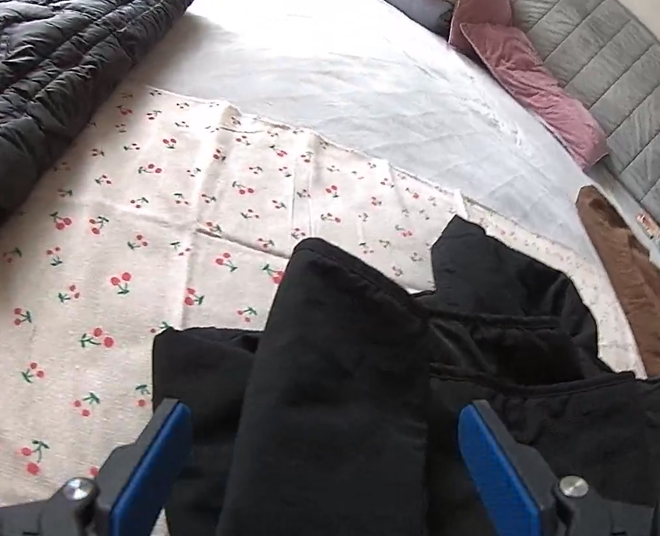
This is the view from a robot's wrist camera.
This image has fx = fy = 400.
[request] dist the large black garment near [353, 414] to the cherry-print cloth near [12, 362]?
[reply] 168 millimeters
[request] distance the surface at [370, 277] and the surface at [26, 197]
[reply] 225 millimeters
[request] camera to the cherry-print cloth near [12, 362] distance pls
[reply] 151 millimeters
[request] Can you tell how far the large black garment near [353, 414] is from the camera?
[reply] 161 millimeters
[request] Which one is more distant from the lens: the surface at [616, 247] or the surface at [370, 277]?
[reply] the surface at [616, 247]
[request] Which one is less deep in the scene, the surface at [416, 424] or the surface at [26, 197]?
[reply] the surface at [416, 424]
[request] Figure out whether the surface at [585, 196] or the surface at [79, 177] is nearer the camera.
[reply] the surface at [79, 177]
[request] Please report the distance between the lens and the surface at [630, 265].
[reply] 617 millimeters
